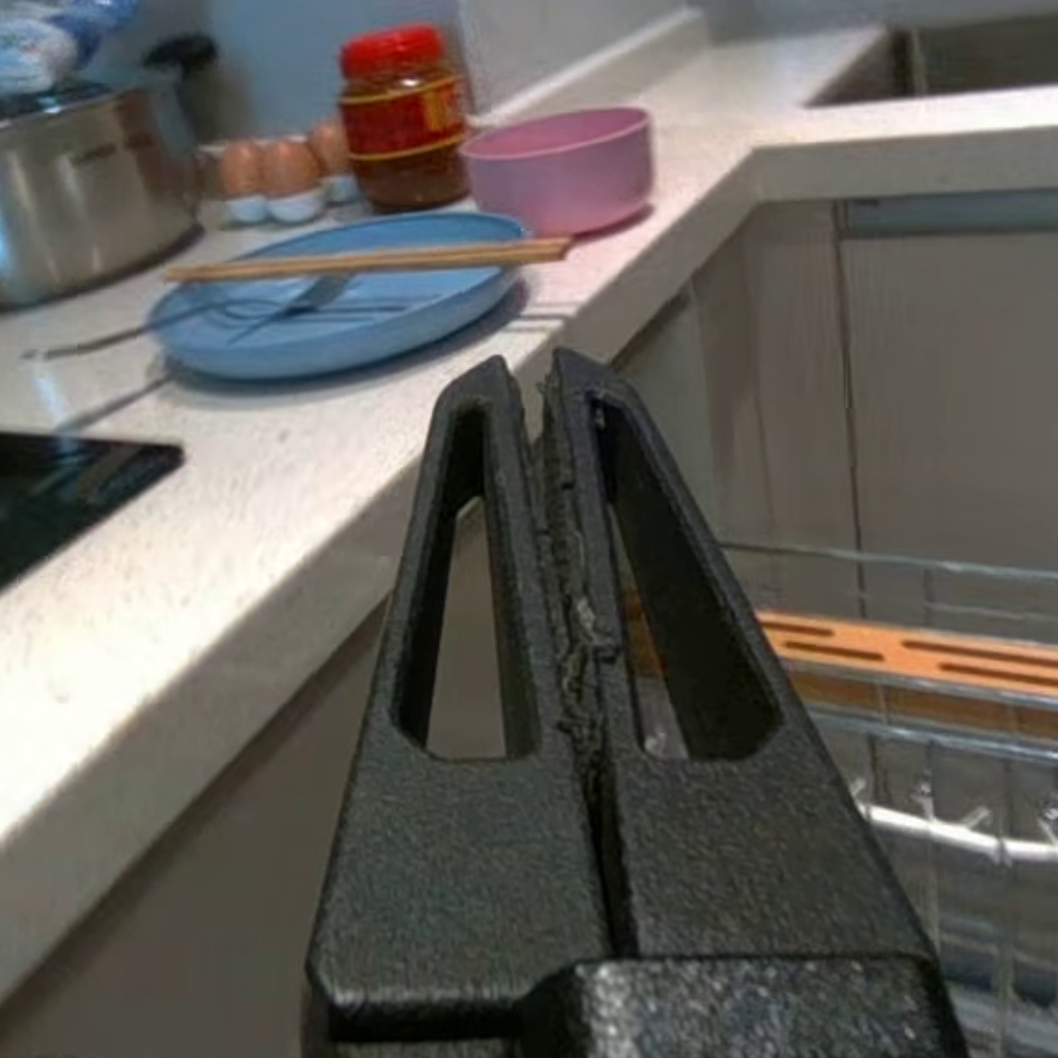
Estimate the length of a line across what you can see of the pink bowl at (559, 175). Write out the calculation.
Physical size ≈ 10.4 cm
Opposite edges: (471, 190), (652, 160)
Size in pixels = √((652 - 471)² + (190 - 160)²) = 183 px
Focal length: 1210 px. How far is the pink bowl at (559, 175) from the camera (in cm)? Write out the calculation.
Distance = focal length × physical size / size in pixels = 1210 × 10.4 / 183 = 68.8 cm
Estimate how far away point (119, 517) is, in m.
0.466
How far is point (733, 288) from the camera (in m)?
0.844
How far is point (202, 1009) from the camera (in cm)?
41.8
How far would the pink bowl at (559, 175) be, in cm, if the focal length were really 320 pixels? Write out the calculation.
Distance = focal length × physical size / size in pixels = 320 × 10.4 / 183 = 18.2 cm
